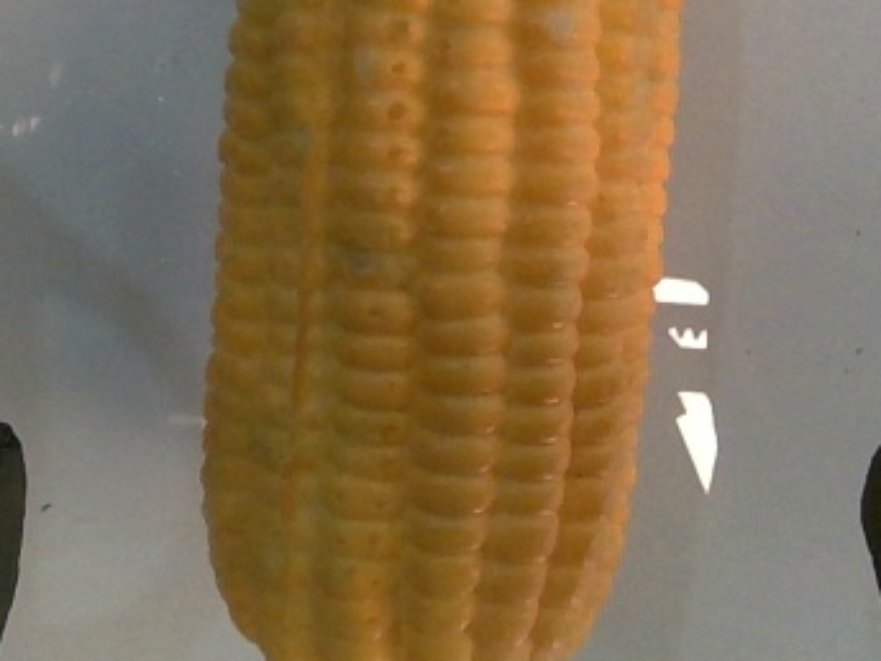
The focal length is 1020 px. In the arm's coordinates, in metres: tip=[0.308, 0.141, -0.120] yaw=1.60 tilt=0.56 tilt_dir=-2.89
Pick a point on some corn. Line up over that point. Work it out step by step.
Corn: pixel (452, 75)
Spot straight below the gripper: (439, 469)
Error right in the image ≈ 0.000 m
Error up in the image ≈ 0.037 m
Image right, in the arm's axes = (cos(yaw), sin(yaw)) = (cos(1.60), sin(1.60)) = (-0.029, 1.000)
Image up, in the arm's axes = (-sin(yaw), cos(yaw)) = (-1.000, -0.029)
Move = error right · image right + error up · image up = 0.000 · (-0.029, 1.000) + 0.037 · (-1.000, -0.029) = (-0.037, -0.001) m
Target = tip + move = (0.308, 0.141) + (-0.037, -0.001) = (0.271, 0.140) m
Length of the move = √((-0.037)² + (-0.001)²) = 0.037 m
Lined up already (within 0.02 m)? 0.037 ≥ 0.02, so no
